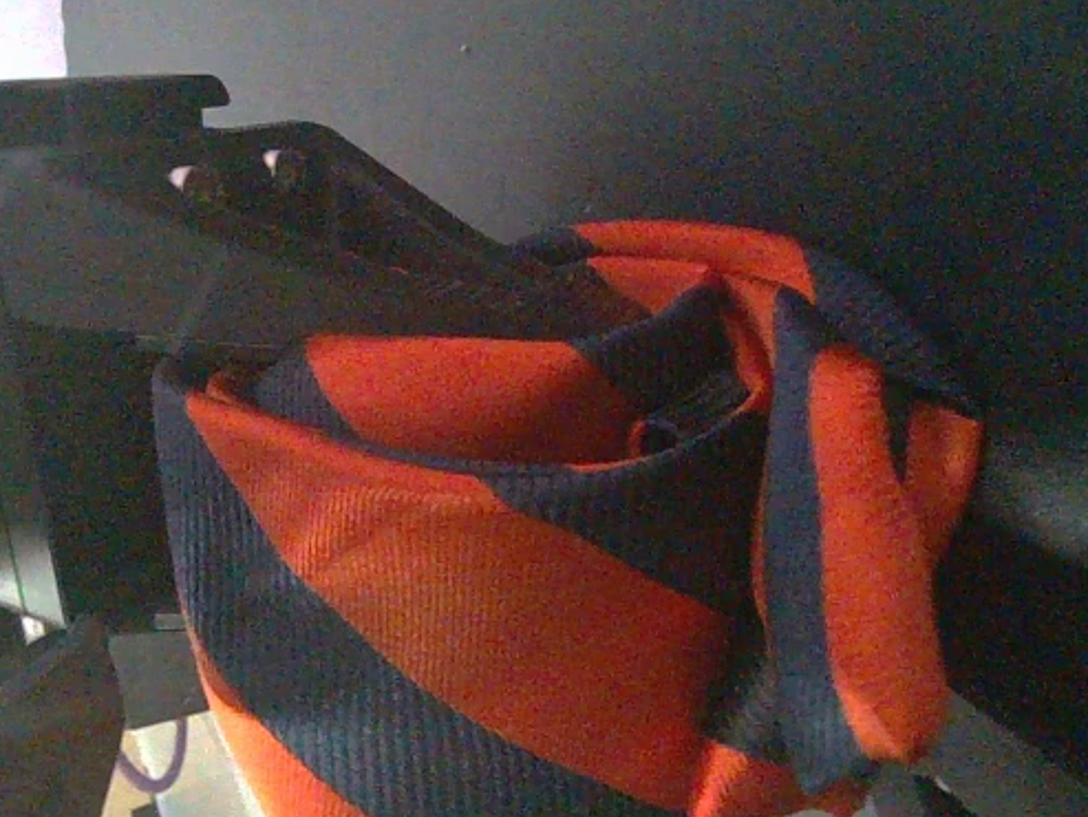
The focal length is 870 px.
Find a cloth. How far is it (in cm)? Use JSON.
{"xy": [539, 606], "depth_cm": 8.0}
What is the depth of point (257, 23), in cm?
26.3
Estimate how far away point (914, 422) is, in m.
0.090
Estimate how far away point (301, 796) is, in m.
0.090
